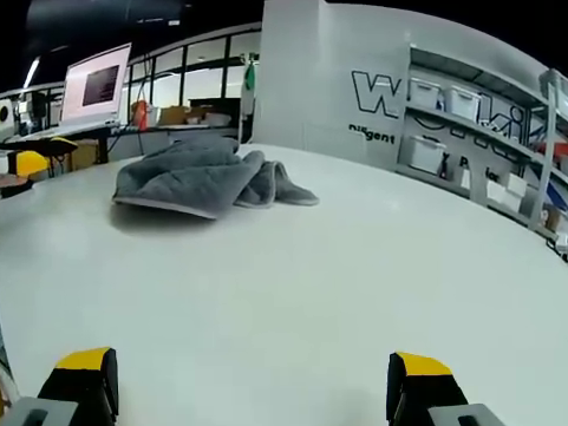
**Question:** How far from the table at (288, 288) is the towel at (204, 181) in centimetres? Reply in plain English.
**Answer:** The straight-line distance between the towel at (204, 181) and the table at (288, 288) is 15.6 centimetres.

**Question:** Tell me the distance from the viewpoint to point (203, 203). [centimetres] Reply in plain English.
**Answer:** Point (203, 203) lies at roughly 27.3 centimetres from the camera.

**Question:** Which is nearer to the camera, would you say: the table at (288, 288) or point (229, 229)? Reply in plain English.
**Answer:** In the comparison between the table at (288, 288) and point (229, 229), the closer to the camera is the table at (288, 288).

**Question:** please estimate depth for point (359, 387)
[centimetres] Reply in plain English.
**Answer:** Point (359, 387) lies at roughly 11.9 centimetres from the camera.

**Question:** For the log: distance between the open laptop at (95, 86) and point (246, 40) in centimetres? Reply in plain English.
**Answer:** The estimated distance from point (246, 40) to the open laptop at (95, 86) is 354.6 centimetres.

